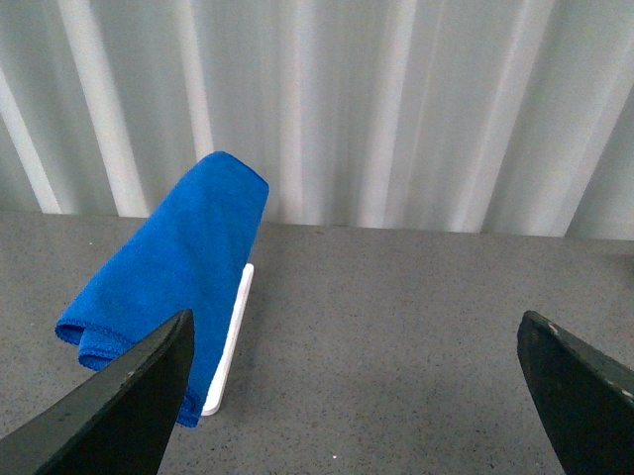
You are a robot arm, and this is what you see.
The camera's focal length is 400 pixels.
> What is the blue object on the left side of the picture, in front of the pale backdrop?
A towel or cloth
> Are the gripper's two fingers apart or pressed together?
Apart
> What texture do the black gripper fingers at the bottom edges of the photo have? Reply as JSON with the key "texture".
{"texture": "woven mesh"}
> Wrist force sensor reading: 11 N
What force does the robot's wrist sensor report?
The wrist sensor reports a force of 11 N.
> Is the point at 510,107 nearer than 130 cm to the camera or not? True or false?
true
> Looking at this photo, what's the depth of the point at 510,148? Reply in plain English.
From where the picture was taken, the point at 510,148 is about 62.3 cm away.
